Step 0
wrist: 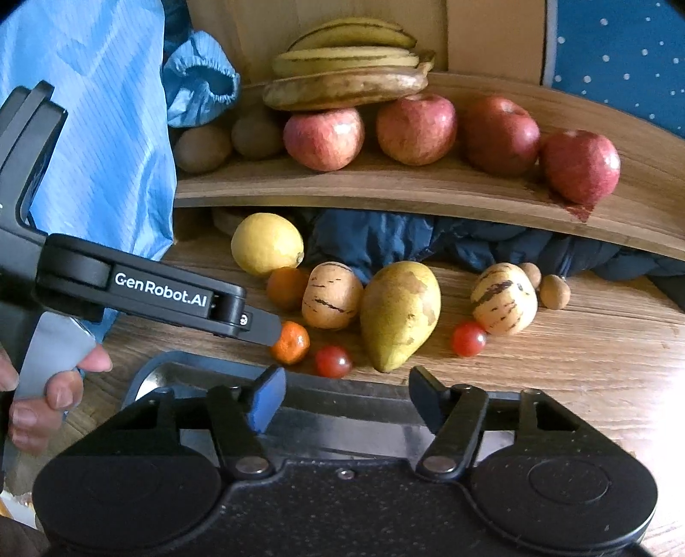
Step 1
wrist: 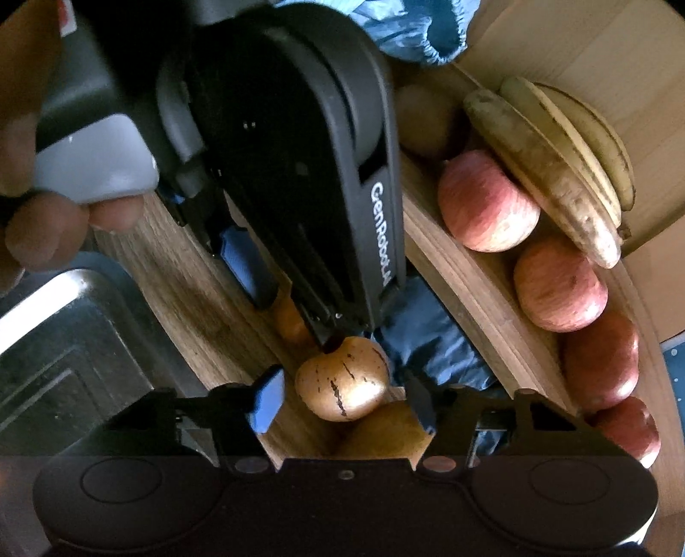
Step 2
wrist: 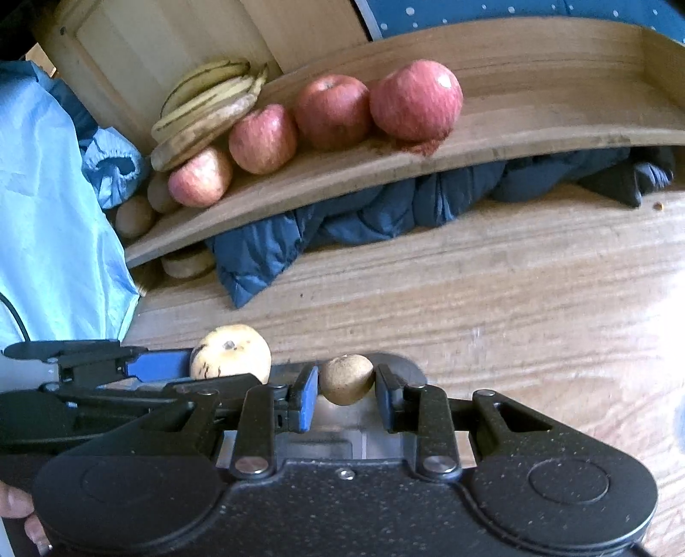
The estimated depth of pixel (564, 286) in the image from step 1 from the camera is 156 mm.
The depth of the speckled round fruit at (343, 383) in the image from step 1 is 143 mm.
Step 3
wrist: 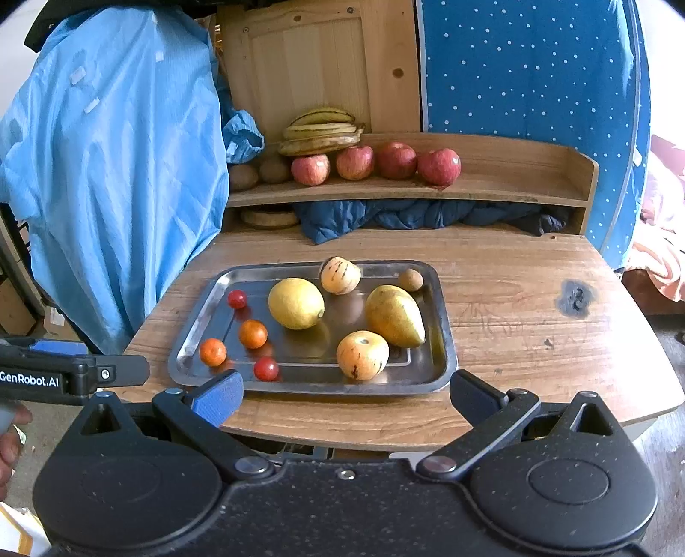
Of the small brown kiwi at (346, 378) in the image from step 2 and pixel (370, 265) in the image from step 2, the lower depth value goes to the small brown kiwi at (346, 378) in the image from step 2.
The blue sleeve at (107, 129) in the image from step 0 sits 203 mm from the camera.
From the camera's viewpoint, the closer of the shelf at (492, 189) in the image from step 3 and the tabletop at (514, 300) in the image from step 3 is the tabletop.
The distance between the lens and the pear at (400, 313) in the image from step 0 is 190 mm.
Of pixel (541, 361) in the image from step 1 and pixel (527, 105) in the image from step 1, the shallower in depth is pixel (527, 105) in the image from step 1.
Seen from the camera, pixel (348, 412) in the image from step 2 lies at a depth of 194 mm.
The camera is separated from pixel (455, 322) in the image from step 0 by 231 mm.
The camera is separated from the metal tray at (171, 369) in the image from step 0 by 216 mm.
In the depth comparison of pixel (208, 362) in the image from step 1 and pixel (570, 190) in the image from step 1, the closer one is pixel (570, 190) in the image from step 1.
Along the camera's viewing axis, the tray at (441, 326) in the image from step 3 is 325 mm out.
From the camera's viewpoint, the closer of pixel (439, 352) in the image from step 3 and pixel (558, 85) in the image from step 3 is pixel (439, 352) in the image from step 3.
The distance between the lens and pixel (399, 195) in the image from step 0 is 226 mm.
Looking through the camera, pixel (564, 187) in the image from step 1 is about 124 mm away.
